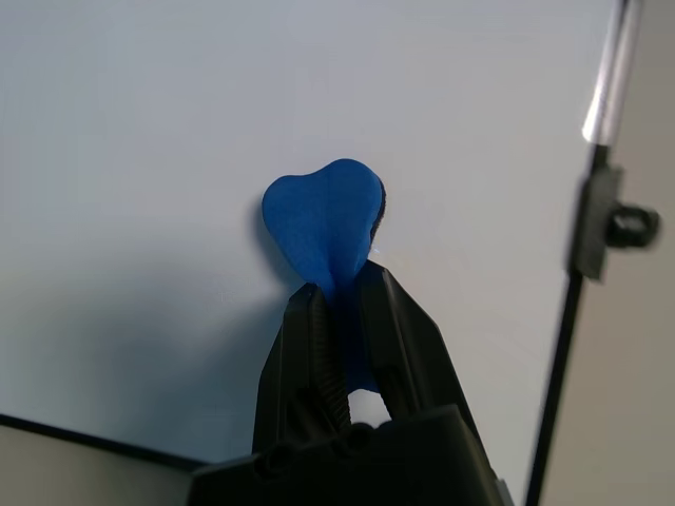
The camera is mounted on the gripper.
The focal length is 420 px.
I want to know how far the eraser is from the camera.
13.0 cm

